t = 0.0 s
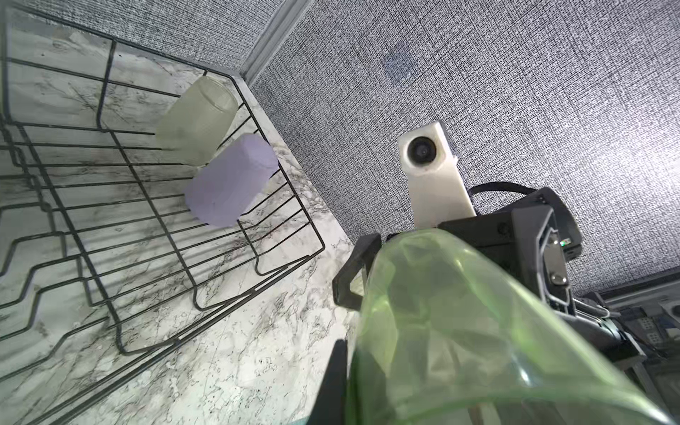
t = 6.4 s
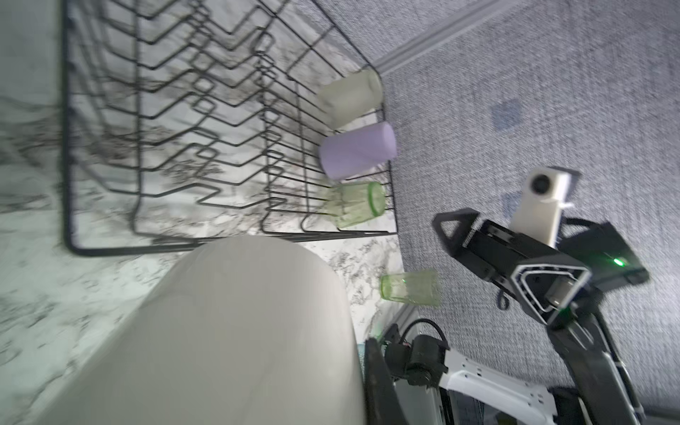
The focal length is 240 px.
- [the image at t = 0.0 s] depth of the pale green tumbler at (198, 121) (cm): 33.7
